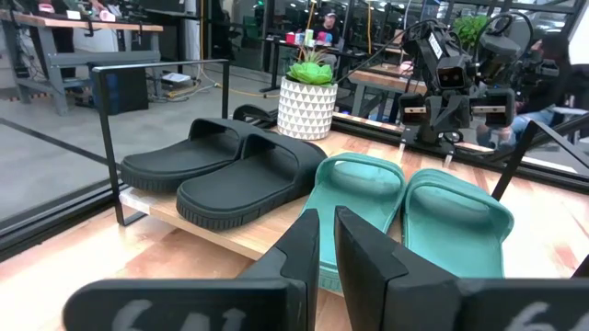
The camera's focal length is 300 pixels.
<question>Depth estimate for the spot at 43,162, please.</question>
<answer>6.4 ft</answer>
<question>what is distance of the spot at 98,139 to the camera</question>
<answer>7.8 ft</answer>
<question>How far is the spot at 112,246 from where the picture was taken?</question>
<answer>1.0 ft</answer>
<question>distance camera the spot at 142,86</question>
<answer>10.0 ft</answer>
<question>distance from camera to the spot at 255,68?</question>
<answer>16.7 ft</answer>
